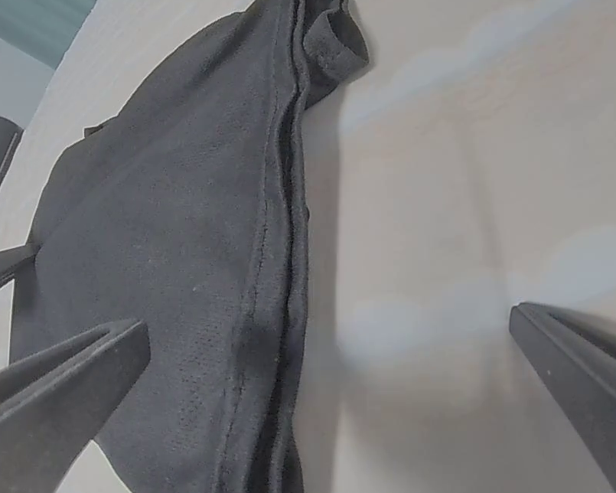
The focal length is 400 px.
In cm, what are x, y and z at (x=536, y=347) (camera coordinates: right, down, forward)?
(4.5, 2.2, 7.5)

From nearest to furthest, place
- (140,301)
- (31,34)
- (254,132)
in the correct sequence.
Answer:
(254,132) < (140,301) < (31,34)

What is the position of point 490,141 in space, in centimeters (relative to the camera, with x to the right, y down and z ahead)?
(4.9, -2.6, 9.8)

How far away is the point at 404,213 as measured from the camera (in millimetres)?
112

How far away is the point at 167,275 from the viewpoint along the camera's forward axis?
156mm

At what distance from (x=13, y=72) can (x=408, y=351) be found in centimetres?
282.7

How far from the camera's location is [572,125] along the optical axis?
0.272 feet

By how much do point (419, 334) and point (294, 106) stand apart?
0.281 feet

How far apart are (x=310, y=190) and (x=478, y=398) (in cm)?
8.3

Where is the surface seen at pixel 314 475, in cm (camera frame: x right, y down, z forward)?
(0.1, 6.4, 10.9)

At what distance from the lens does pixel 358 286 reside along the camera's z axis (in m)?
0.117

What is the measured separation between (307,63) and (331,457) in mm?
126

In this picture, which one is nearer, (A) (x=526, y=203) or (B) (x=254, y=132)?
(A) (x=526, y=203)

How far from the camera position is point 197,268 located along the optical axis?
14.5 cm

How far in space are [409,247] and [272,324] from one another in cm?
4.4

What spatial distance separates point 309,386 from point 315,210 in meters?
0.056

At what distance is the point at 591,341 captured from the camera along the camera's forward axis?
71 mm

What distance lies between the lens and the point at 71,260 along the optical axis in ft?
0.770

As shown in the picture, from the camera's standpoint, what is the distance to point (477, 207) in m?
0.097

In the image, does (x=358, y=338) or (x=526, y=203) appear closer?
(x=526, y=203)

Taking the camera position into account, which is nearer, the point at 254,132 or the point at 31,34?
the point at 254,132

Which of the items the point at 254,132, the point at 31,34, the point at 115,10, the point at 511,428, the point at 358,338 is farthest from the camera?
the point at 31,34

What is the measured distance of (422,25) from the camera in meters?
0.122
